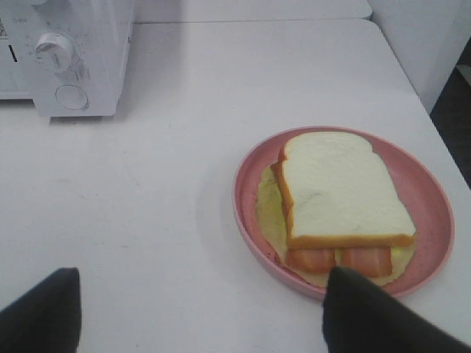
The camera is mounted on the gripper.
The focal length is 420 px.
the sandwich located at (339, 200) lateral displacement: 12.8 cm right
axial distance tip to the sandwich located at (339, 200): 25.4 cm
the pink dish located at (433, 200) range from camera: 42.1 cm
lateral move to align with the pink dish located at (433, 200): 23.1 cm right
